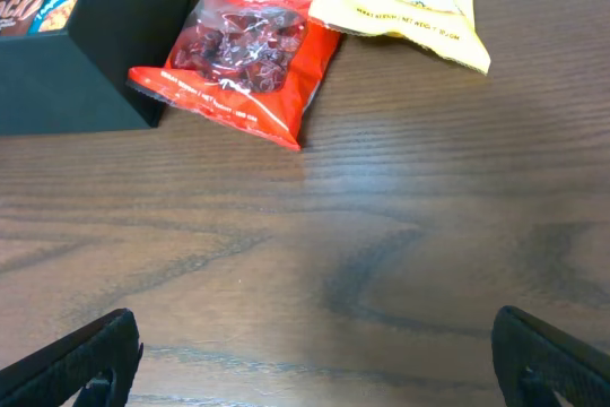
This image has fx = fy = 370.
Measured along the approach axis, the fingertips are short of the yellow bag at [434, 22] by 16 cm.
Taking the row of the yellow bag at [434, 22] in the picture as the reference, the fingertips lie below it.
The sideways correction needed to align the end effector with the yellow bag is 7 cm right.
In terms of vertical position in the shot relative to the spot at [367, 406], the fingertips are further up.
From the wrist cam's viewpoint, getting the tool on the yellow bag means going up.
